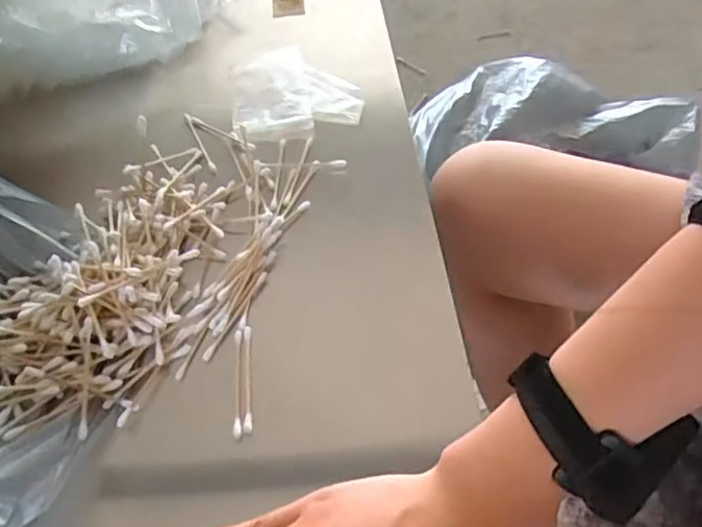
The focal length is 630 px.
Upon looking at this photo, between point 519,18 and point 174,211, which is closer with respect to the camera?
point 174,211

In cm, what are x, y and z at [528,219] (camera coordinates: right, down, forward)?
(13.7, -3.4, 48.3)

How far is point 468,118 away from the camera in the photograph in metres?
1.119

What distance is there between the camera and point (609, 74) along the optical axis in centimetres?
148.0

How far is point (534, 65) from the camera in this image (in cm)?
111.1

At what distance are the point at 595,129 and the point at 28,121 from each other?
2.852 feet

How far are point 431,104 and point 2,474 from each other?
961 mm

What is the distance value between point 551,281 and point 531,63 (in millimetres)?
752

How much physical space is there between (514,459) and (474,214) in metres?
0.240

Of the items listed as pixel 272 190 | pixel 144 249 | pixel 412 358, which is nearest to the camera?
pixel 144 249

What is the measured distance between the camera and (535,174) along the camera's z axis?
49.0 cm

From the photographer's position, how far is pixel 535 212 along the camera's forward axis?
48.3cm

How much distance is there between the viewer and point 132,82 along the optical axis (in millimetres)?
582

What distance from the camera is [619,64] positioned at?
1462 mm

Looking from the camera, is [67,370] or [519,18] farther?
[519,18]

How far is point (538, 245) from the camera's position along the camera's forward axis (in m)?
0.479

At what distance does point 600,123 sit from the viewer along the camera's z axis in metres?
1.063

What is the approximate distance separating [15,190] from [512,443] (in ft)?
1.246

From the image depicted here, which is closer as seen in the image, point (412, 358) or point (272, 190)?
point (272, 190)

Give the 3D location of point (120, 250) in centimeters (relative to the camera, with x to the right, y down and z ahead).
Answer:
(-15.1, -0.9, 41.1)

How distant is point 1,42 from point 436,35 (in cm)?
100.0

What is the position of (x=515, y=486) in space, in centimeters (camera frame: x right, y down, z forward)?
(7.6, 10.3, 28.8)

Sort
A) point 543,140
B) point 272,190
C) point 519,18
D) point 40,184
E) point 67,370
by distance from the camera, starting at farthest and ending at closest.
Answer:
point 519,18 > point 543,140 > point 40,184 > point 272,190 > point 67,370
